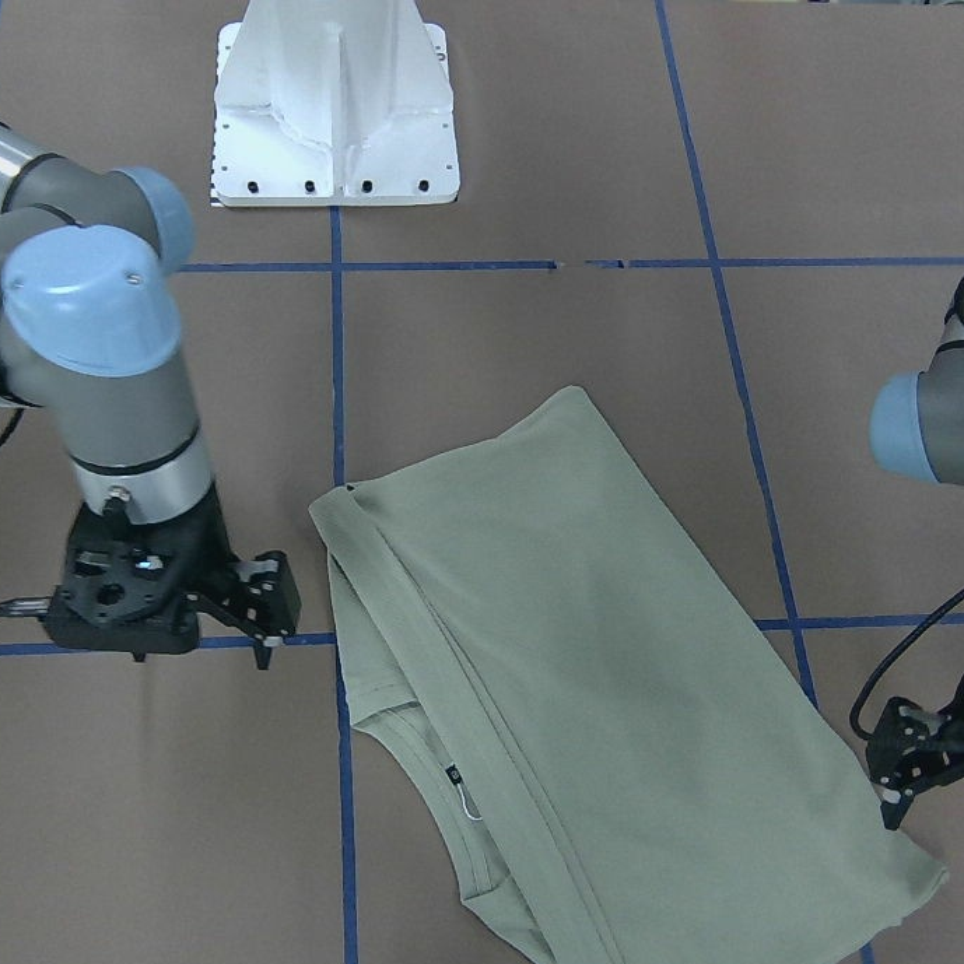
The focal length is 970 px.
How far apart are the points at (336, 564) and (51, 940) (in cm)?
36.5
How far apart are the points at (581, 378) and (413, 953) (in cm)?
54.4
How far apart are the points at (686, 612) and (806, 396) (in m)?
0.282
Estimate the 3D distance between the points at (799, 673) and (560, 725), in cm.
21.8
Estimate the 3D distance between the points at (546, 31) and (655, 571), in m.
0.697
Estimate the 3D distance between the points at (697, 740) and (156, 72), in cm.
92.6
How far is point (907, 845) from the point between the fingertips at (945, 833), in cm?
10.2
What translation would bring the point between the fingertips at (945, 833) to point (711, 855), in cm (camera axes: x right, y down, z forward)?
-13.7, 4.6, 8.4
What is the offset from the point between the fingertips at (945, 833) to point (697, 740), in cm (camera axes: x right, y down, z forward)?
-13.9, -3.7, 11.5
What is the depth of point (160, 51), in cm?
112.1
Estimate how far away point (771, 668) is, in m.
0.826
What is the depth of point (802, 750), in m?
0.787
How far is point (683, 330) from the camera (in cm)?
98.9
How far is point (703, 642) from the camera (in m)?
0.834
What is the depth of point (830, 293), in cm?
101.4
